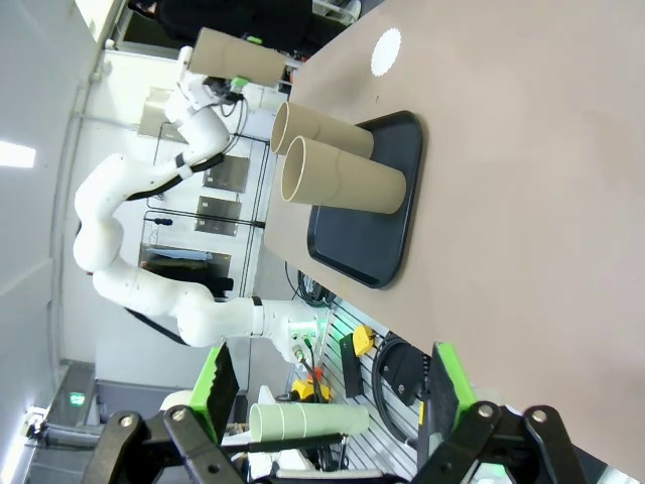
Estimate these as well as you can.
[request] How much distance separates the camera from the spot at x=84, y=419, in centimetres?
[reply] Maybe 316.7 centimetres.
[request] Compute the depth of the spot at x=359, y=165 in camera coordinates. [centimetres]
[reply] Looks like 46.3 centimetres.
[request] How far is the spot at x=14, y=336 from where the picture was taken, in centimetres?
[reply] I'd say 232.7 centimetres.
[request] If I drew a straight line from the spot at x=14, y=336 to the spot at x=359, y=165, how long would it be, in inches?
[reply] Best guess: 136.2 inches.
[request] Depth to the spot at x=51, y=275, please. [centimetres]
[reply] Looks like 328.6 centimetres.
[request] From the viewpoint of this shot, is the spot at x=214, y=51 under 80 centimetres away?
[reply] yes
